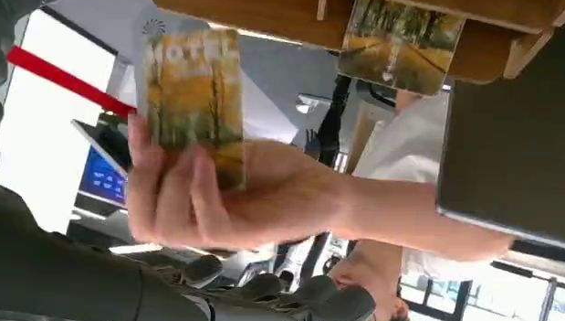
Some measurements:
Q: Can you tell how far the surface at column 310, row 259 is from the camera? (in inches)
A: 78.5 in
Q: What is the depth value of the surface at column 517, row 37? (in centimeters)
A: 20.6 cm
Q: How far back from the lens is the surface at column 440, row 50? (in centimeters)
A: 19.9 cm
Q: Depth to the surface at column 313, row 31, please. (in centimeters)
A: 22.1 cm
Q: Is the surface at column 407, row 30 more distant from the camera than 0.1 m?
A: Yes
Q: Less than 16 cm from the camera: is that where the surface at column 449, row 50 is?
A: No
